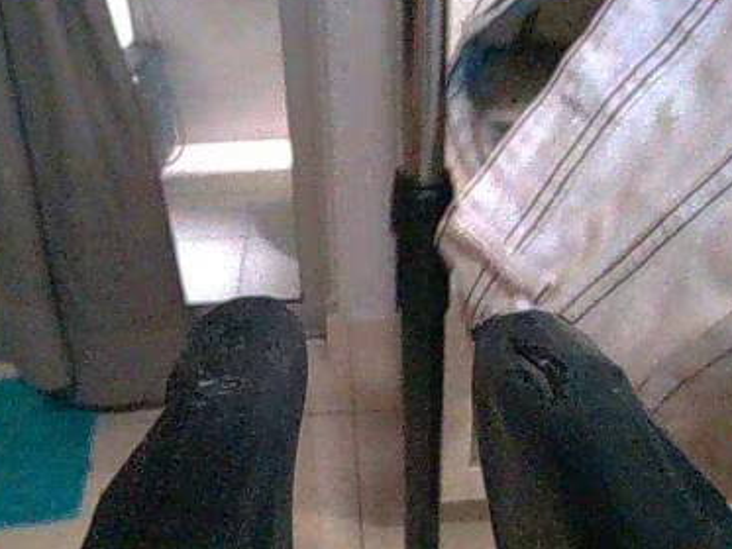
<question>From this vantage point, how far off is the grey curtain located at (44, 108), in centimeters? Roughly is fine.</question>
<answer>99</answer>
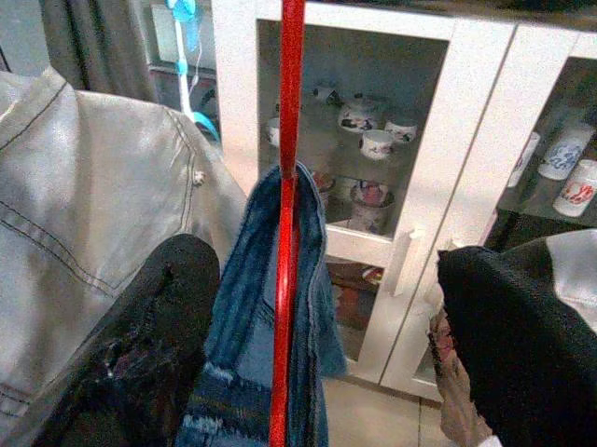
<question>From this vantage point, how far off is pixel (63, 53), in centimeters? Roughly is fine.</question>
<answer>86</answer>
